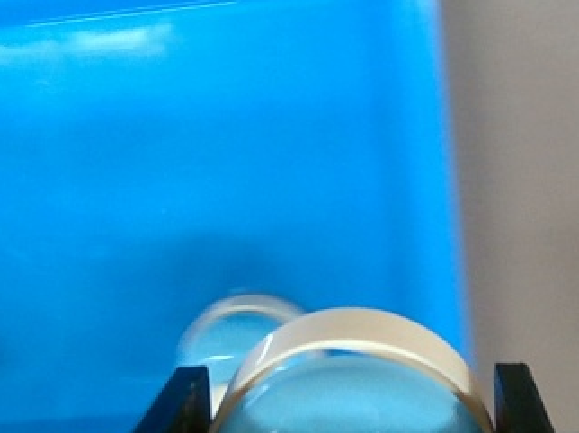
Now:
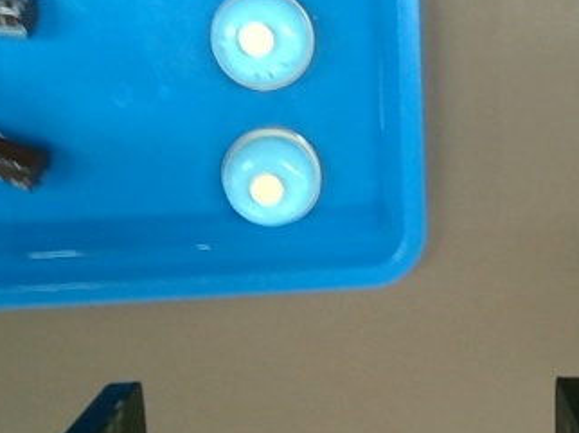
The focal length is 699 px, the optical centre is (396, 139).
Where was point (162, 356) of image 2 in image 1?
out of view
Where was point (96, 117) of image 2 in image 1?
[12, 286]
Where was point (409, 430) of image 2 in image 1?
out of view
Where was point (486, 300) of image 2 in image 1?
out of view
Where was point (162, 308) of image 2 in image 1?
out of view
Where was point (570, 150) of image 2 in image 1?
out of view
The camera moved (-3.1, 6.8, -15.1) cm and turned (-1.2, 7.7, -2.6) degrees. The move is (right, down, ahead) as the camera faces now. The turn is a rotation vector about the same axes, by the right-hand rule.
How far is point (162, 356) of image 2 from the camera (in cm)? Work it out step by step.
Match in image 1: out of view, so can't triangulate
Depth by eye: about 48.6 cm
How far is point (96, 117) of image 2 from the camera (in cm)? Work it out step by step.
Match in image 1: (12, 286)
Lens distortion: small
With the camera's turn undone = (12, 286) rotated by (1.2, -7.7, 2.6) degrees = (-126, 262)
Parallax in x = -126 - 96 = -222 px
Pixels from centre = -126 - 396 = -522 px
Depth = (focal length * move right - pixels from centre * move ahead) / parallax = (699 * (-3.1) - (-522) * (-15.1)) / (-222) = (-2166.9 - 7882.2) / (-222) = -10049.1 / (-222) = 45.3 cm
